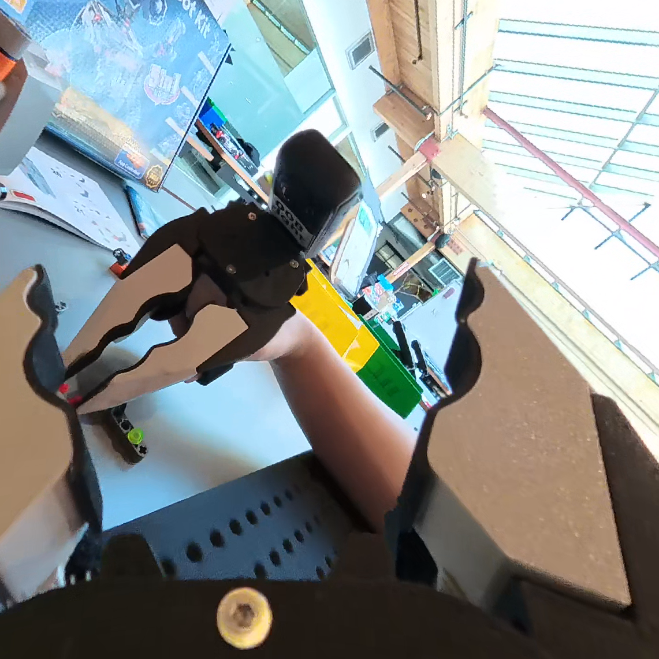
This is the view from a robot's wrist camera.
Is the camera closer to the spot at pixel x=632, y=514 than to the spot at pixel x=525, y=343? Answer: yep
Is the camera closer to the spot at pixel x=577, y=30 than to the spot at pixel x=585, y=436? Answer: nope
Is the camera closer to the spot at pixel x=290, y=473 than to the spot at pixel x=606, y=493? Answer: nope
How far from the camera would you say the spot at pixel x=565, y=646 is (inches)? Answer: Close to 2.3 inches.
